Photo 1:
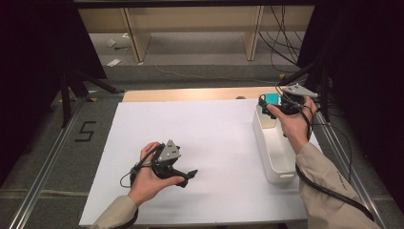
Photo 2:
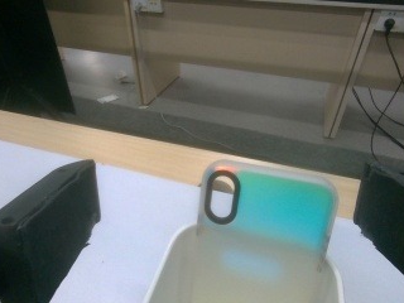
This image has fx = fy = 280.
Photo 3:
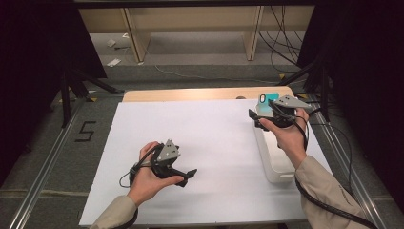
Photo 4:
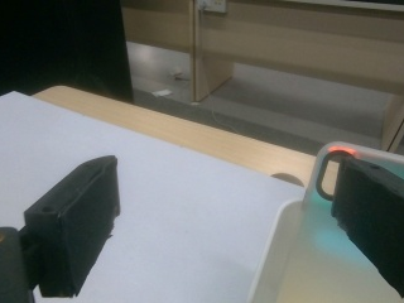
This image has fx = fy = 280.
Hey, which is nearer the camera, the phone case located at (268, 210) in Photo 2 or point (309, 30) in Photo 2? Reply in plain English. Depth-wise, of the phone case located at (268, 210) in Photo 2 and point (309, 30) in Photo 2, the nearer is the phone case located at (268, 210) in Photo 2.
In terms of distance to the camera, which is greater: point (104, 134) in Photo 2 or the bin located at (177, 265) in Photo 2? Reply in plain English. Of the pair point (104, 134) in Photo 2 and the bin located at (177, 265) in Photo 2, the one farther out is point (104, 134) in Photo 2.
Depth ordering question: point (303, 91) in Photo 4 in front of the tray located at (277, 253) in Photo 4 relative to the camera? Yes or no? no
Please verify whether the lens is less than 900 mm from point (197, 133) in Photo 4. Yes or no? yes
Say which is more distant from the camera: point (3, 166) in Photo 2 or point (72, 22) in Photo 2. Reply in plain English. Comparing how far point (3, 166) in Photo 2 and point (72, 22) in Photo 2 are from the camera, the farther is point (72, 22) in Photo 2.
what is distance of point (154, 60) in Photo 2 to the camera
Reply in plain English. Point (154, 60) in Photo 2 lies at roughly 1813 mm from the camera.
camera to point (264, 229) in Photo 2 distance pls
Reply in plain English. The range from the camera to point (264, 229) in Photo 2 is 162 mm.
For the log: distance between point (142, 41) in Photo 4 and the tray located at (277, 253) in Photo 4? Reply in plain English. The actual distance between point (142, 41) in Photo 4 and the tray located at (277, 253) in Photo 4 is close to 1917 mm.
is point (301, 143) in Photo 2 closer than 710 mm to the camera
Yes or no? no
